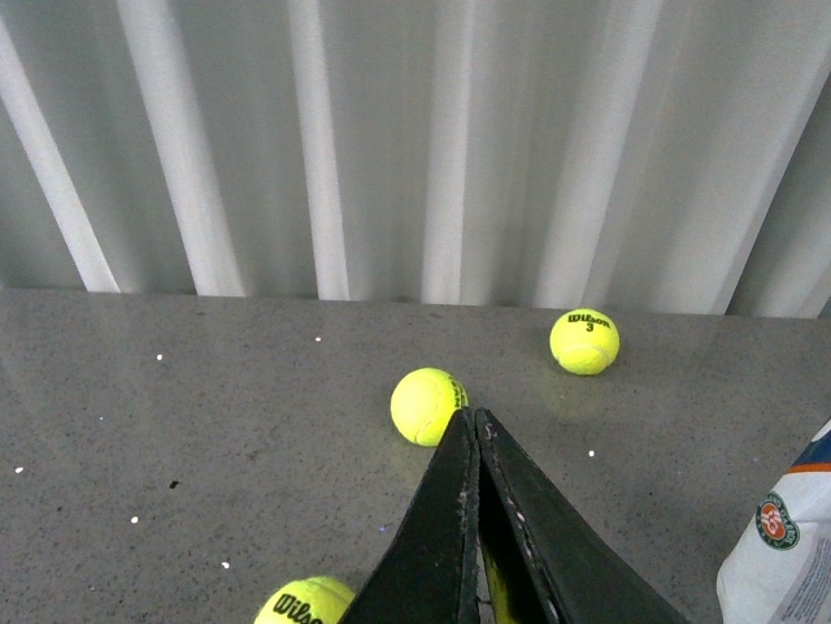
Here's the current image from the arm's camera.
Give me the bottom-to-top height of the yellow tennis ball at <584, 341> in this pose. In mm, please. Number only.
65

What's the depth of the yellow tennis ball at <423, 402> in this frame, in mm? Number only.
428

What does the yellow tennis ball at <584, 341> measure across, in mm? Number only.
67

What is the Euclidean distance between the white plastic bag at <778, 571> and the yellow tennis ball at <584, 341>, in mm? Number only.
261

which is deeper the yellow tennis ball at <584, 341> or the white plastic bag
yellow tennis ball

